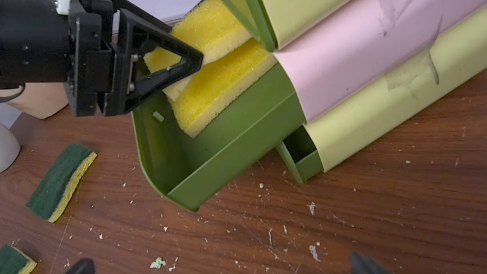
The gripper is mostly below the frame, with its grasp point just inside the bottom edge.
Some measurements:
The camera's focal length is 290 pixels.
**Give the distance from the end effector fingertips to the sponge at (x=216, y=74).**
0.208 m.

